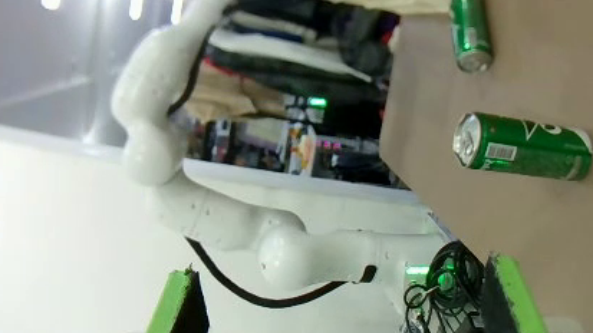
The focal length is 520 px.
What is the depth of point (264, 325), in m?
1.753
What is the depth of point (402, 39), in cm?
116.7
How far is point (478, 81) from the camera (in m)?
0.735
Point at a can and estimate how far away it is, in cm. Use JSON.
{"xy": [488, 142], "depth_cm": 43.0}
